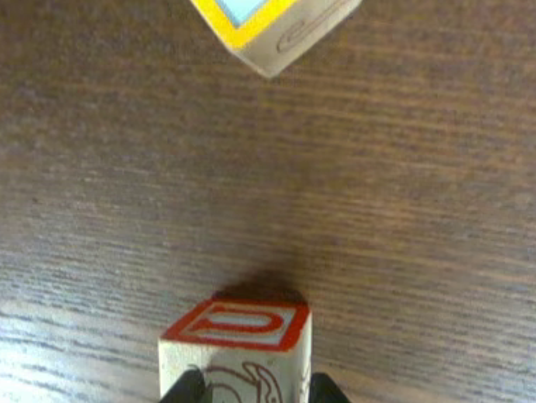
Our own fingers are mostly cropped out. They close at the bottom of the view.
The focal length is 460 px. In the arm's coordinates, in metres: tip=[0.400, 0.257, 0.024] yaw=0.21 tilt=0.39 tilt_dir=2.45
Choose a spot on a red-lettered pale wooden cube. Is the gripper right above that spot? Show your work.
Red-lettered pale wooden cube: pixel (239, 340)
Going straight down, the gripper lands at: (252, 394)
Error right in the picture ≈ -0.003 m
Error up in the picture ≈ 0.010 m
Picture right, in the arm's axes = (cos(yaw), sin(yaw)) = (cos(0.21), sin(0.21)) = (0.978, 0.208)
Picture up, in the arm's axes = (-sin(yaw), cos(yaw)) = (-0.208, 0.978)
Move = error right · picture right + error up · picture up = -0.003 · (0.978, 0.208) + 0.010 · (-0.208, 0.978) = (-0.005, 0.009) m
New position = tip + move = (0.400, 0.257) + (-0.005, 0.009) = (0.395, 0.266) m
Distance to move = √((-0.005)² + 0.009²) = 0.010 m
Lined up (within 0.02 m)? 0.010 < 0.02, so yes
